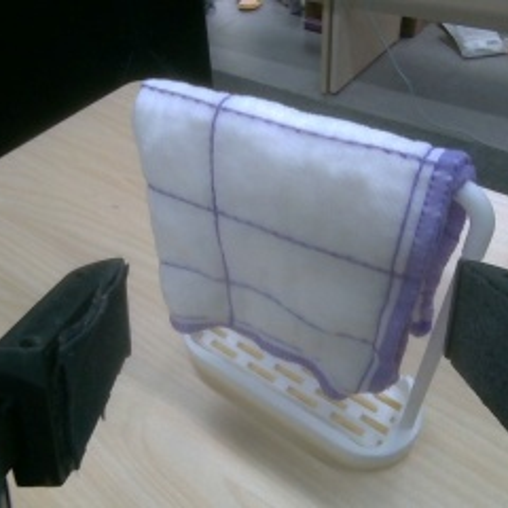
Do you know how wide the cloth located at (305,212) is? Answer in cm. I'd say 12.8 cm.
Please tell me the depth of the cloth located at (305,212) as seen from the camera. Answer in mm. That's 170 mm.
